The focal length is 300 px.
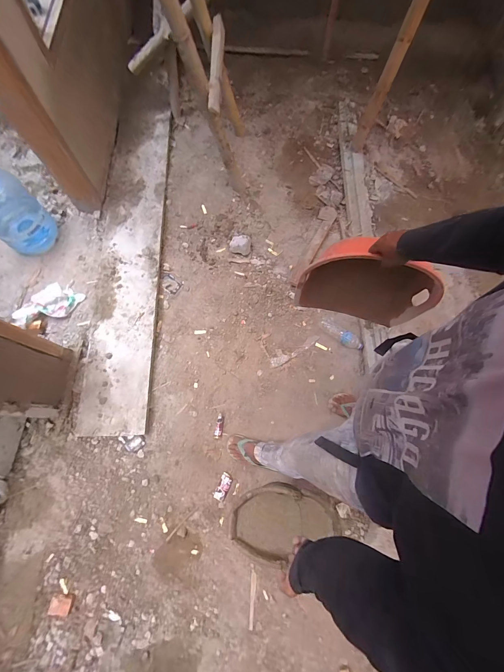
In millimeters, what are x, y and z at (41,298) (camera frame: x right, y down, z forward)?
(-1005, -179, 1428)

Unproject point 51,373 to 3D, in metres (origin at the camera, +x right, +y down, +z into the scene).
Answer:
(-0.838, 0.157, 1.253)

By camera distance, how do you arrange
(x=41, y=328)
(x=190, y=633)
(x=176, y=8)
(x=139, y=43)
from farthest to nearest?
(x=139, y=43), (x=41, y=328), (x=190, y=633), (x=176, y=8)

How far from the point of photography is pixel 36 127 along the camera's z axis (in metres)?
1.217

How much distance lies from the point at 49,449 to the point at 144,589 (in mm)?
696

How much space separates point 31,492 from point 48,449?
17.6 centimetres

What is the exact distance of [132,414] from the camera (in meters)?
1.323

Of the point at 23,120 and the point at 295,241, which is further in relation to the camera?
the point at 295,241

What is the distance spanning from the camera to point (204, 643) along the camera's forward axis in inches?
44.71

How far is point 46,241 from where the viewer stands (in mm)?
1598

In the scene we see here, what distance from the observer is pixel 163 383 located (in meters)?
1.400

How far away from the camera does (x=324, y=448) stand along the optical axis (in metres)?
0.680

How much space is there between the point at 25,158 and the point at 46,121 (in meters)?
0.776

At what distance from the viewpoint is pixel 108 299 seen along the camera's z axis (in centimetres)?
148.5

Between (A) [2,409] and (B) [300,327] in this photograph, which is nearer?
(A) [2,409]

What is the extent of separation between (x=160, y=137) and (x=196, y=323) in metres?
1.142

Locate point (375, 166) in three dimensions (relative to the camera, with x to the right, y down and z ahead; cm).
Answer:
(75.5, -103.8, 183.6)

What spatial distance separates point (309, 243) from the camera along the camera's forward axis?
5.398ft

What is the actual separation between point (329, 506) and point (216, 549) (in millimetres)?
600

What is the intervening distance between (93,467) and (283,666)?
106.9cm

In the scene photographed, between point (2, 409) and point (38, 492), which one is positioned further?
point (38, 492)

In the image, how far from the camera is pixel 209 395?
4.615 feet

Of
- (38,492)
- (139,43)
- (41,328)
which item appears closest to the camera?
(38,492)
